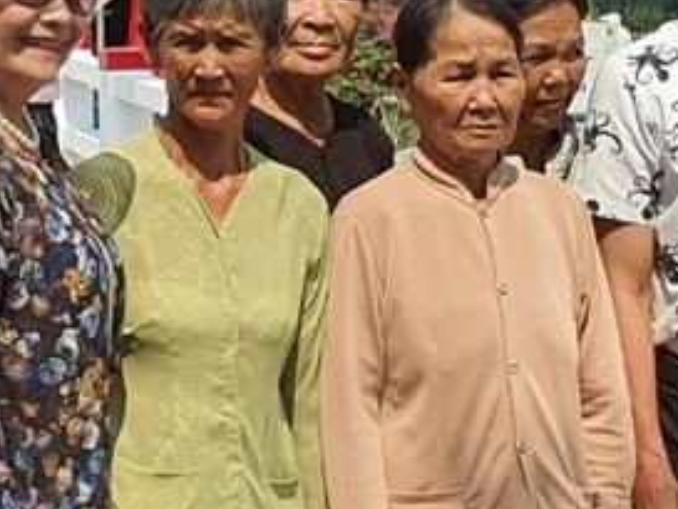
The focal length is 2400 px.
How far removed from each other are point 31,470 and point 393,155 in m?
1.47

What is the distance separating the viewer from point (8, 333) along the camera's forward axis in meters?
3.70

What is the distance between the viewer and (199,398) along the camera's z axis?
4.00 meters

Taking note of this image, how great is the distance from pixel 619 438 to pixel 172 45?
3.63 ft

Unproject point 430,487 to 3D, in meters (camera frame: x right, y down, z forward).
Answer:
(0.16, 0.41, 4.27)

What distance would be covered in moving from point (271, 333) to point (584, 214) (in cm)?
73

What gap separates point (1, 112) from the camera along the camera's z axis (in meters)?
3.90

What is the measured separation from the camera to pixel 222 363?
158 inches

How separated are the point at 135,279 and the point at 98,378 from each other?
0.24 metres

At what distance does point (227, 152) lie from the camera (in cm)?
420

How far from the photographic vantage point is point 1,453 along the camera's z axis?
12.1 feet

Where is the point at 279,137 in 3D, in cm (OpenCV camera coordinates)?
(-12, -23, 470)

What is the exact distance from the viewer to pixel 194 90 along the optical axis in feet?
13.4

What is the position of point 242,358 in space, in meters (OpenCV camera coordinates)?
(-0.16, 0.17, 4.03)

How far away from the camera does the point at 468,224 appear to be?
4.34 metres

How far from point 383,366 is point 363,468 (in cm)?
20

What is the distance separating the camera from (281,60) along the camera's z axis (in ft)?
15.5

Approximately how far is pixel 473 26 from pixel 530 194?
33 centimetres
